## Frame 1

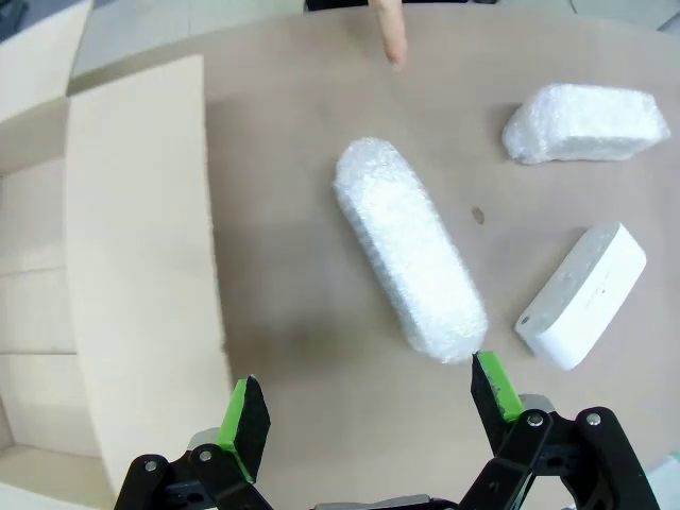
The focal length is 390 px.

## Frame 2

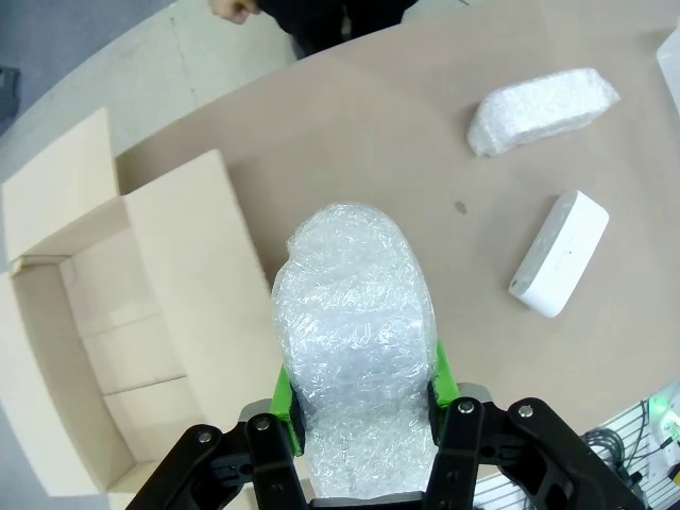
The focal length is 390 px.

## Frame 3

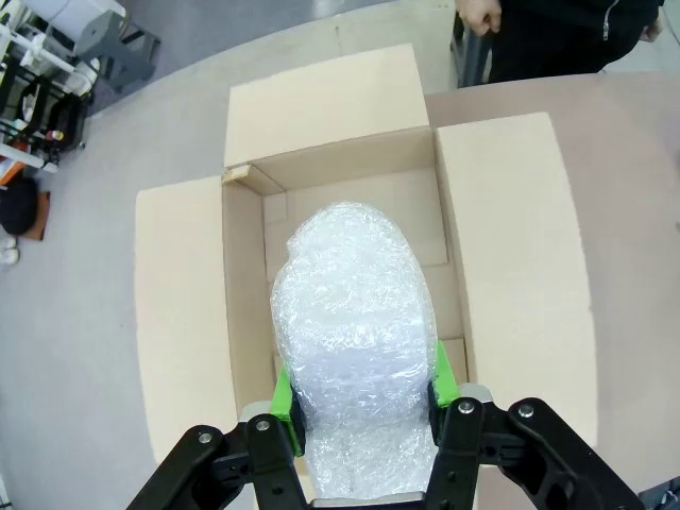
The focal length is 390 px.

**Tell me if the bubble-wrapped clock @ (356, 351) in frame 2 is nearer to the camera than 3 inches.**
No.

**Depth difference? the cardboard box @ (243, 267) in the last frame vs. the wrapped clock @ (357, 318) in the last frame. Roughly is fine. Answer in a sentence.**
Measured from the camera, the cardboard box @ (243, 267) in the last frame sits behind the wrapped clock @ (357, 318) in the last frame by 13 inches.

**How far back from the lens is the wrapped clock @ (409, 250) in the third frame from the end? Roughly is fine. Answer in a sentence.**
The distance between the lens and the wrapped clock @ (409, 250) in the third frame from the end is 10 inches.

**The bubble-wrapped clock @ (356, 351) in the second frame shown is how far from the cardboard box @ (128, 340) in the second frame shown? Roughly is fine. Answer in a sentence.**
Going straight from the cardboard box @ (128, 340) in the second frame shown to the bubble-wrapped clock @ (356, 351) in the second frame shown covers 19 inches.

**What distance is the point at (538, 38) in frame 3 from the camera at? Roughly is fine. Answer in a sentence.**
The point at (538, 38) in frame 3 sits 22 inches from the camera.

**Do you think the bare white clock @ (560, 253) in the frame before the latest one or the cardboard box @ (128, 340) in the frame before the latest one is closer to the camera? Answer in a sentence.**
Out of the bare white clock @ (560, 253) in the frame before the latest one and the cardboard box @ (128, 340) in the frame before the latest one, closest to the camera is the bare white clock.

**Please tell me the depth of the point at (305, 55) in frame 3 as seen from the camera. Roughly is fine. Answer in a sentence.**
Relative to the camera, the point at (305, 55) in frame 3 sits at a depth of 61 inches.

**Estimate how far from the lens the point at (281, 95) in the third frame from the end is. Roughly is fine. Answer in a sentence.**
The z-distance from the camera to the point at (281, 95) in the third frame from the end is 14 inches.

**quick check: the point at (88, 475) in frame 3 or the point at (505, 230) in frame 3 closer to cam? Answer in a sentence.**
Looking at the point at (88, 475) in frame 3 and the point at (505, 230) in frame 3, the camera sits closer to the point at (505, 230) in frame 3.

